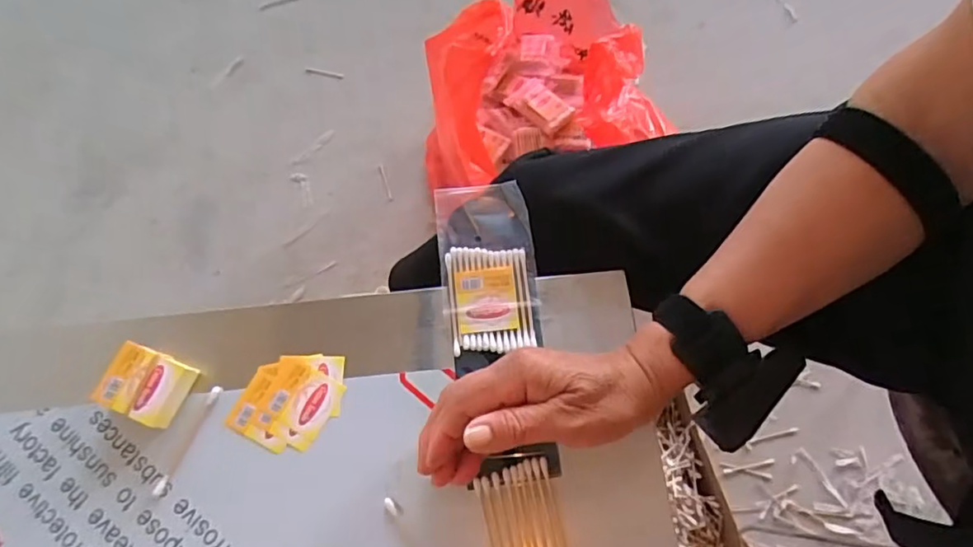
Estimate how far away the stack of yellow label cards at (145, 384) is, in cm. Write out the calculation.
Endpoints: (107, 367), (182, 403)
Real size ≈ 5.3 cm
Size in the image = √((182 - 107)² + (403 - 367)²) = 83 px
Focal length ≈ 570 px
Distance = focal length · real size / size in the image = 570 · 5.3 / 83 = 36.4 cm
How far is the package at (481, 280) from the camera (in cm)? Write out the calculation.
Endpoints: (478, 186), (498, 353)
Real size ≈ 11.8 cm
Size in the image = √((498 - 478)² + (353 - 186)²) = 168 px
Distance = focal length · real size / size in the image = 570 · 11.8 / 168 = 40.0 cm
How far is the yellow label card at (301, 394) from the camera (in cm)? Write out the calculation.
Endpoints: (244, 391), (344, 391)
Real size ≈ 6.5 cm
Size in the image = 344 - 244 = 100 px
Distance = focal length · real size / size in the image = 570 · 6.5 / 100 = 37.0 cm
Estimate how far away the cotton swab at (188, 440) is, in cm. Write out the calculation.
Endpoints: (219, 385), (155, 497)
Real size ≈ 8.2 cm
Size in the image = √((219 - 155)² + (497 - 385)²) = 129 px
Distance = focal length · real size / size in the image = 570 · 8.2 / 129 = 36.2 cm
